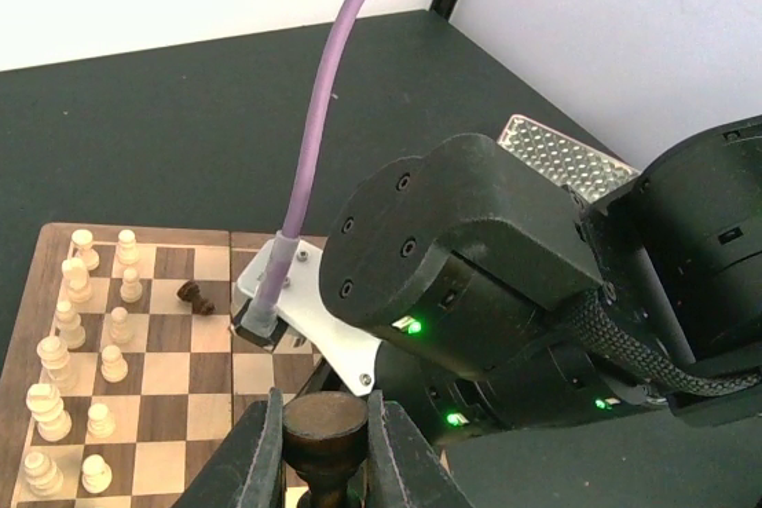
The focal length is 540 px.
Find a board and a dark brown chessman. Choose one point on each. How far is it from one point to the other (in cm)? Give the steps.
Board: pixel (194, 377), depth ≈ 36.0 cm
Dark brown chessman: pixel (189, 293), depth ≈ 38.5 cm
Gap across the image ≈ 5.5 cm
Depth gap = 38.5 − 36.0 = 2.5 cm
Straight-line distance = √(gap across the image² + depth gap²) = √(5.5² + 2.5²) = 6.0 cm
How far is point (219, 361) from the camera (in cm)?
37.2
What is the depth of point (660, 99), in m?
0.698
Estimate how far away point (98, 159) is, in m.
0.501
